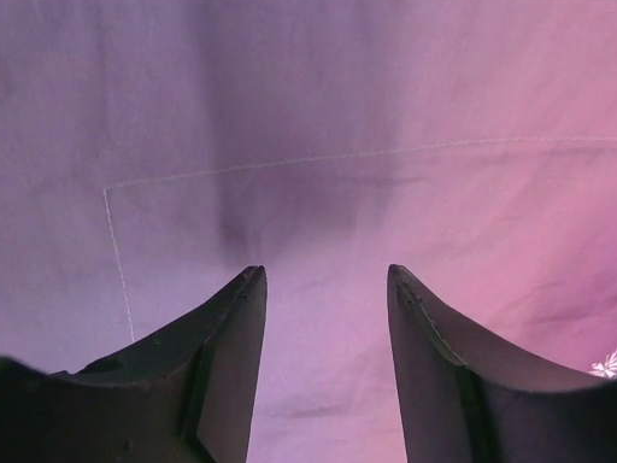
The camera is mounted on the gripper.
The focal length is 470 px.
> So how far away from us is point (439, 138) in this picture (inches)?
I'd estimate 5.8 inches.
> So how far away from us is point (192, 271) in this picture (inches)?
I'd estimate 6.1 inches.
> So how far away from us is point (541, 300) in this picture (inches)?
I'd estimate 8.2 inches.
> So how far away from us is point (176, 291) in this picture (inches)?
I'd estimate 6.2 inches.
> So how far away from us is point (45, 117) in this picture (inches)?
I'd estimate 4.5 inches.
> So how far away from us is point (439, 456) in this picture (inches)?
I'd estimate 3.2 inches.
